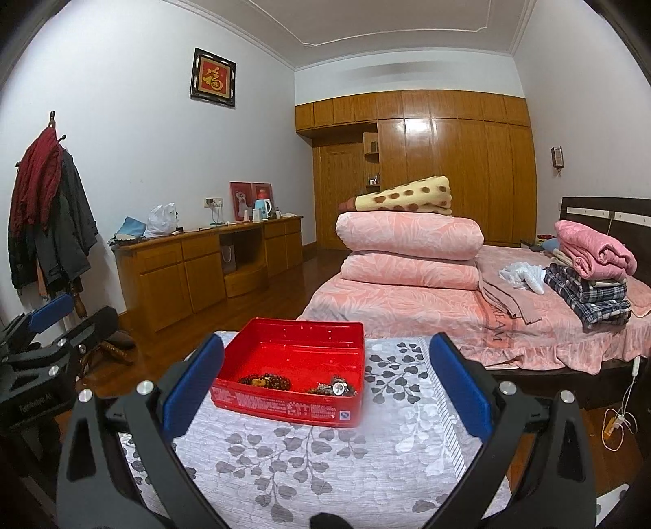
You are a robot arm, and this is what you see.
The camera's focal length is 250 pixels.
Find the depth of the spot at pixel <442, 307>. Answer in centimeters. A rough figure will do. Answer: roughly 85 centimeters
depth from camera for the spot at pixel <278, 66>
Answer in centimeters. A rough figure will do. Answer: roughly 290 centimeters
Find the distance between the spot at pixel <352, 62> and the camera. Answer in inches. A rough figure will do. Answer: roughly 117 inches
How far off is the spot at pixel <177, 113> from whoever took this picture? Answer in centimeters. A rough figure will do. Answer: roughly 171 centimeters
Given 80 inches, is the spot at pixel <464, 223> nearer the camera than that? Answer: yep
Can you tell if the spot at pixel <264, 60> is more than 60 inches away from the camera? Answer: yep
